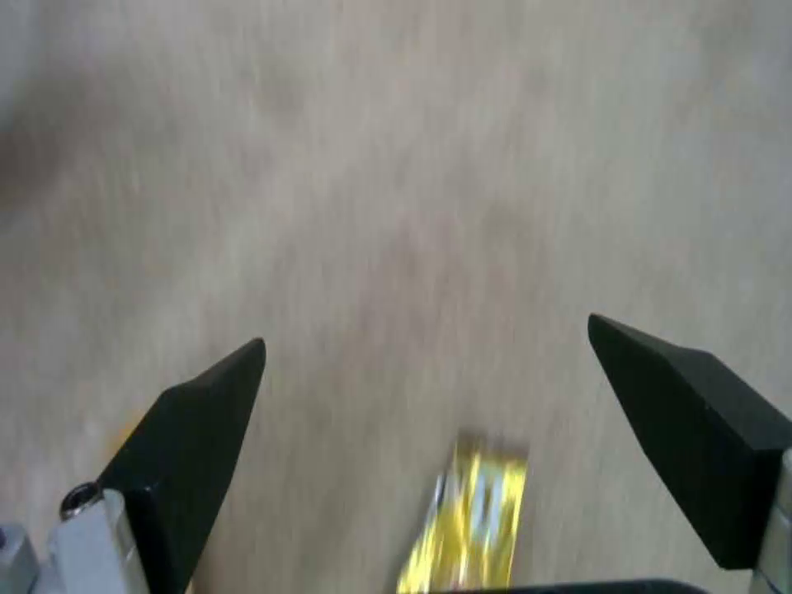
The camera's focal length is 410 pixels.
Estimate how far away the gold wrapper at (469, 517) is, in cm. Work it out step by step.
Real size ≈ 6.4 cm
Edge pixels: (427, 511), (518, 526)
Size in the image = sqrt((518 - 427)^2 + (526 - 511)^2) = 92 px
Depth = focal length * real size / size in the image = 410 * 6.4 / 92 = 28.5 cm
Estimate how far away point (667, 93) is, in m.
0.57
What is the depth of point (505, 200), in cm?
43.6
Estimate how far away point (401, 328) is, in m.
0.35
